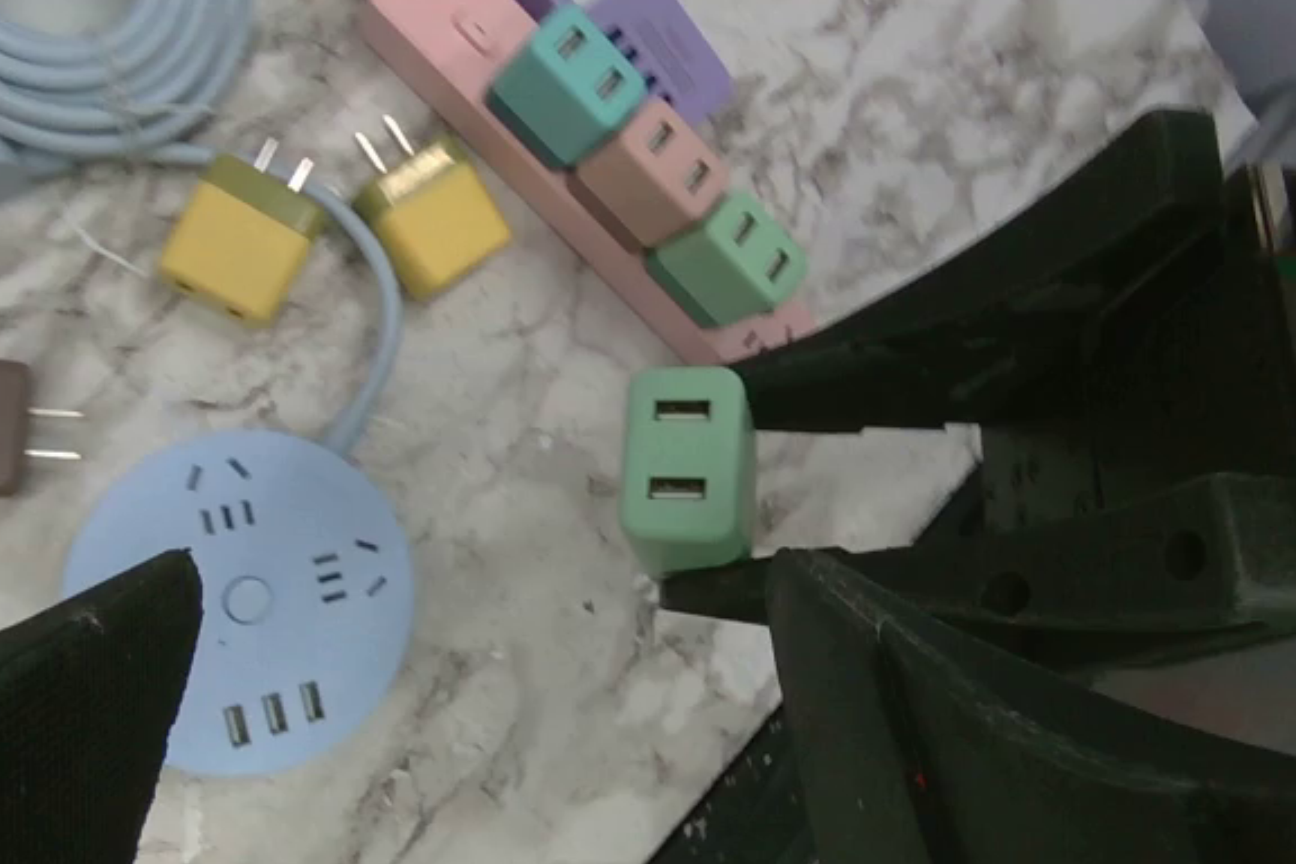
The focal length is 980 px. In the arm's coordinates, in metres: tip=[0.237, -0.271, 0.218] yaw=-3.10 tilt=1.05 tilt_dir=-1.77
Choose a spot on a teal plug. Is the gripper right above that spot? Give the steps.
Teal plug: at (572, 88)
Going straight down, the gripper lands at: (288, 570)
Error right in the picture ~ 0.078 m
Error up in the picture ~ 0.155 m
Picture right, in the arm's axes = (cos(yaw), sin(yaw)) = (cos(-3.10), sin(-3.10)) = (-0.999, -0.042)
Picture up, in the arm's axes = (-sin(yaw), cos(yaw)) = (0.042, -0.999)
Move = error right * picture right + error up * picture up = 0.078 * (-0.999, -0.042) + 0.155 * (0.042, -0.999) = (-0.071, -0.158) m
Goal = tip + move = (0.237, -0.271) + (-0.071, -0.158) = (0.166, -0.429) m
Distance to move = sqrt((-0.071)**2 + (-0.158)**2) = 0.173 m
Lined up (within 0.02 m)? 0.173 >= 0.02, so no
